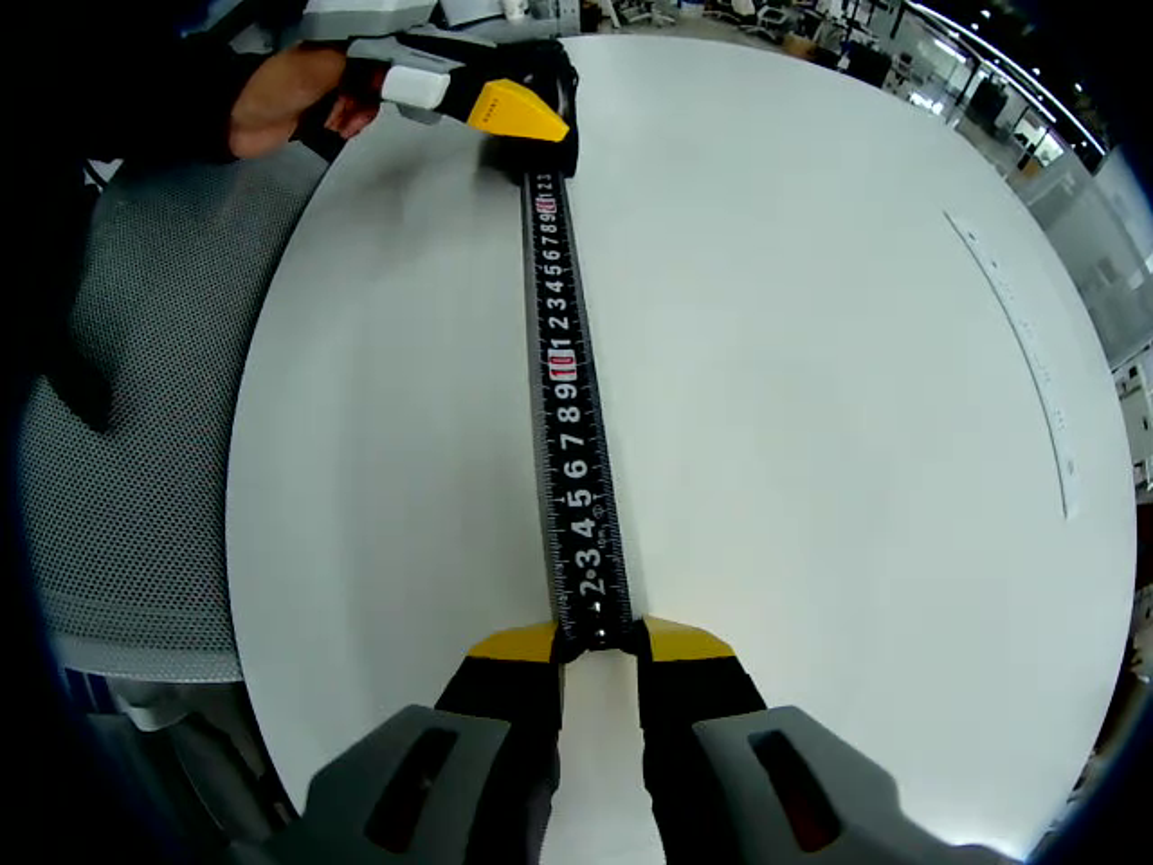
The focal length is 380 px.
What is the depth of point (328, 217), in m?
0.201
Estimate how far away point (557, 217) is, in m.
0.154
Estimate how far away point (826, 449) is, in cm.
14.0
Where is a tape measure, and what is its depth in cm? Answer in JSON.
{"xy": [579, 503], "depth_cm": 11.8}
